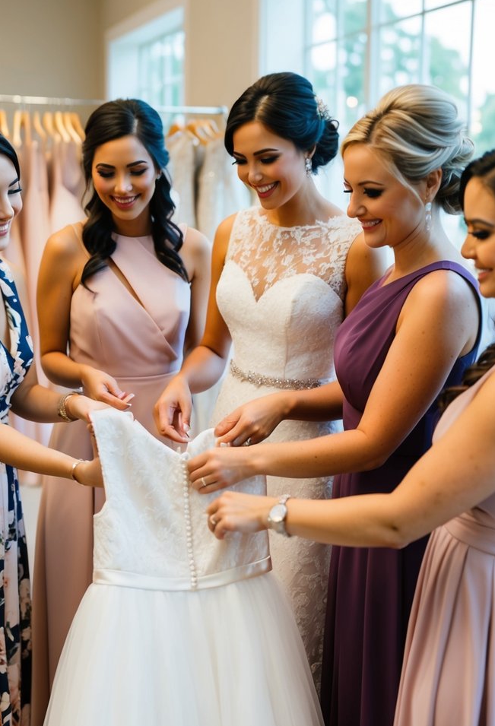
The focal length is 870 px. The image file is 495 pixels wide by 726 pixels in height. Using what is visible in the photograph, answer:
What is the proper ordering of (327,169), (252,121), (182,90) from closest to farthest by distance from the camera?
(252,121) → (327,169) → (182,90)

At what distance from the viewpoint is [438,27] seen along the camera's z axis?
306 centimetres

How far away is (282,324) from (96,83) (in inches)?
202

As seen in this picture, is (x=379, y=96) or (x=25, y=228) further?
(x=25, y=228)

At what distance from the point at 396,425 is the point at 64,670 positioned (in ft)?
2.30

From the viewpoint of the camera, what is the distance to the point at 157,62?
5.97m

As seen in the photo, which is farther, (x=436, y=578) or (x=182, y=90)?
(x=182, y=90)

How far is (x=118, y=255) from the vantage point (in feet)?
7.71

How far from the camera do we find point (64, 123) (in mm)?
4839

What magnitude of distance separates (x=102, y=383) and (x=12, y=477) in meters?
0.31

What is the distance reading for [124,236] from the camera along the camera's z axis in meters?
2.39

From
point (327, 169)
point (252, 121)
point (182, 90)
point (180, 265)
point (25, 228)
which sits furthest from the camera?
point (182, 90)

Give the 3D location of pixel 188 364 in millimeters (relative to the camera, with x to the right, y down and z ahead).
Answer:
(-154, 4, 2255)

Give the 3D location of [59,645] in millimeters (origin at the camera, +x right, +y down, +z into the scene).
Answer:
(-492, 739, 2273)

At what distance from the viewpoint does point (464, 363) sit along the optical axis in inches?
61.6

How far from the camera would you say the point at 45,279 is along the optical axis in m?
2.31

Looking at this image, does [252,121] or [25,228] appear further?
[25,228]

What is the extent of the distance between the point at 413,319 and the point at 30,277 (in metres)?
3.37

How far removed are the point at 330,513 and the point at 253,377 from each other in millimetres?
822

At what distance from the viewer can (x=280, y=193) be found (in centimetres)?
199

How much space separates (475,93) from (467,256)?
5.79 feet

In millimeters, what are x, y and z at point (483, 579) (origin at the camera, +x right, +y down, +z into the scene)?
(353, 325, 1295)

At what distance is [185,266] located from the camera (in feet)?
8.04
